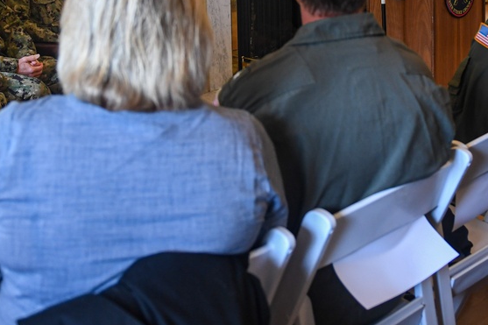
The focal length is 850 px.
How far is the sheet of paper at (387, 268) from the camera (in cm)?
158.1
